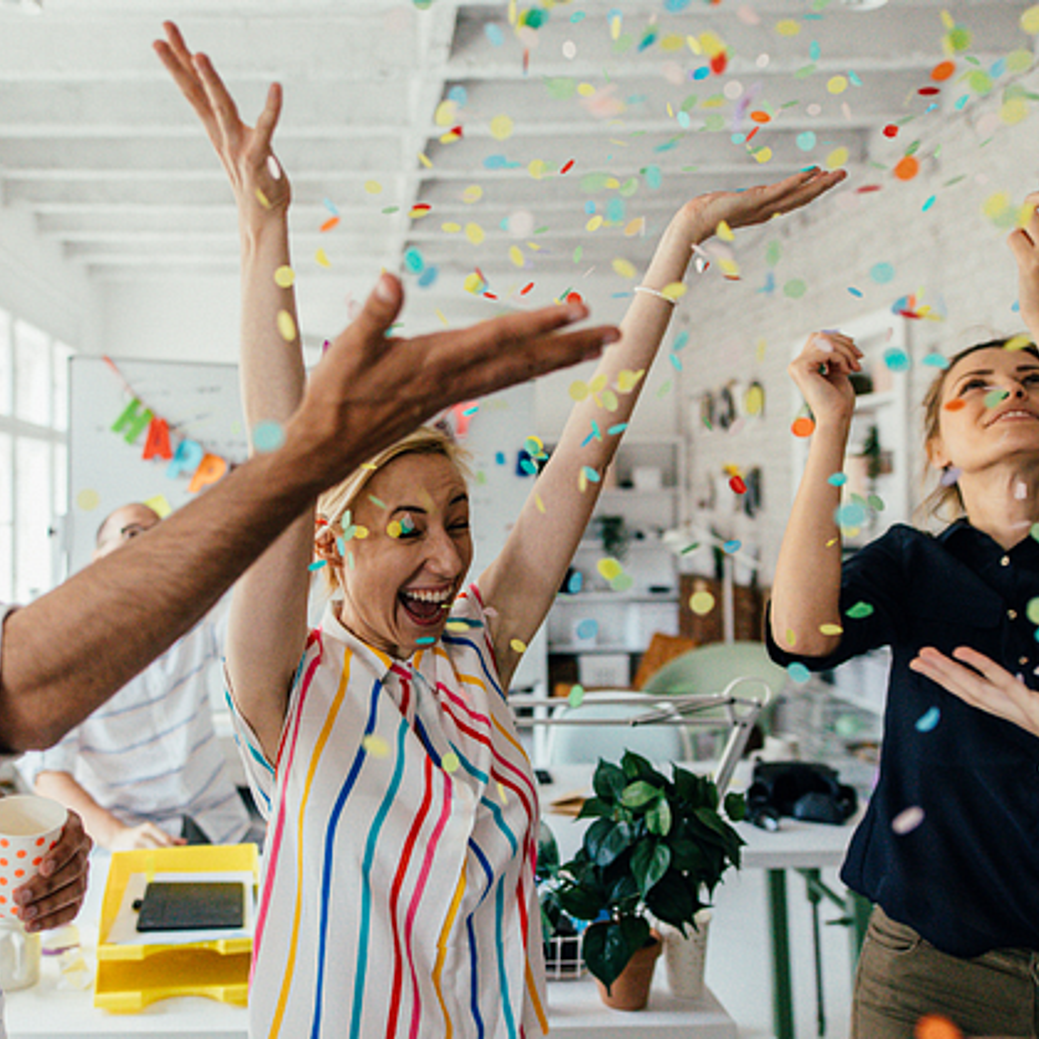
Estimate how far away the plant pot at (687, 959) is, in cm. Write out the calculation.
Edges: (700, 910), (691, 999)
True span ≈ 15.7 cm
Apparent span = sqrt((700 - 691)^2 + (999 - 910)^2) = 89 px
Focal length ≈ 1050 px
Distance = focal length * true span / apparent span = 1050 * 15.7 / 89 = 185.2 cm
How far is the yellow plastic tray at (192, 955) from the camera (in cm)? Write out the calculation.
Edges: (136, 850), (136, 1012)
True span ≈ 27.1 cm
Apparent span = 1012 - 850 = 162 px
Distance = focal length * true span / apparent span = 1050 * 27.1 / 162 = 175.6 cm
